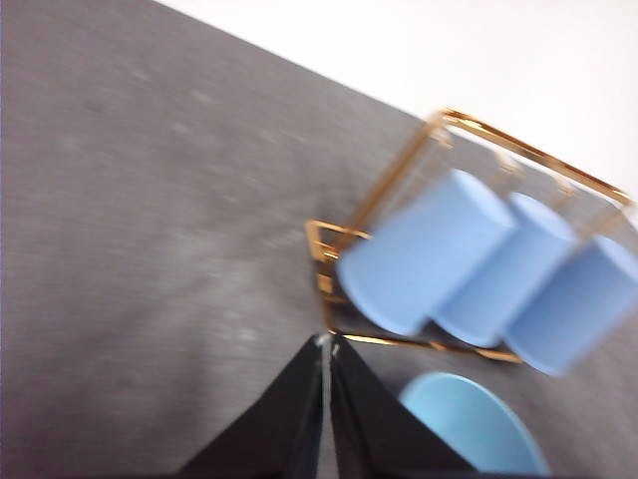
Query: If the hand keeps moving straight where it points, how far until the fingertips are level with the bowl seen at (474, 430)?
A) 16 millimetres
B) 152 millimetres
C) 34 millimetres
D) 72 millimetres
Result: B
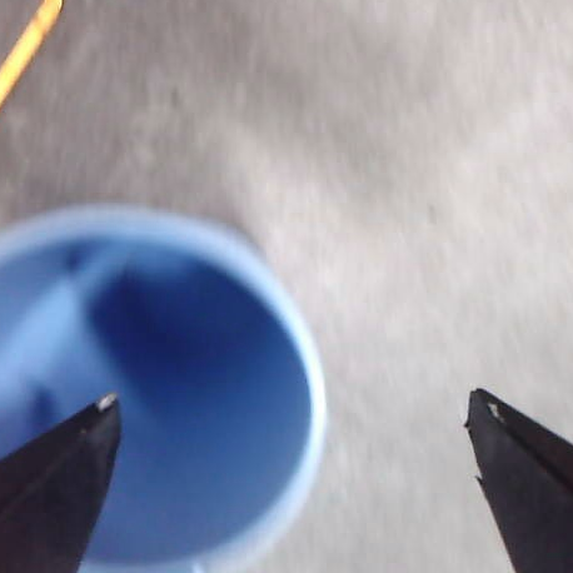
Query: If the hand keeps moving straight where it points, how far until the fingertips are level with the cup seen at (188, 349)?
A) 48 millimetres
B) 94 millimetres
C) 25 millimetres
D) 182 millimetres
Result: B
